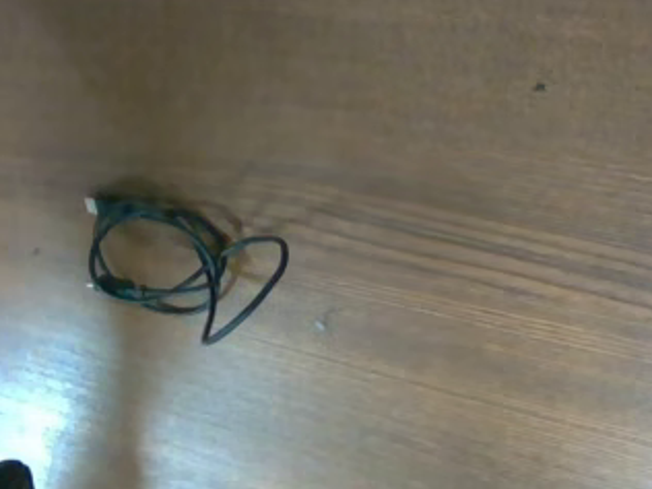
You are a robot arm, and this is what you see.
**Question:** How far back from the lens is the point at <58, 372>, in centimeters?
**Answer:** 51.8 cm.

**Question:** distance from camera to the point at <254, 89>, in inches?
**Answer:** 16.6 in.

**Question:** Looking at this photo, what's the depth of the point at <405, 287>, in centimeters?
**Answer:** 39.4 cm.

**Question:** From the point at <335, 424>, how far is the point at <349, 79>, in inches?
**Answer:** 8.4 in.

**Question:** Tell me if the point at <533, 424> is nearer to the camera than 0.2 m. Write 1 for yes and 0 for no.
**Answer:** 0

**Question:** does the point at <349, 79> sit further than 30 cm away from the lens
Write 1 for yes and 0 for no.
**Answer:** 1

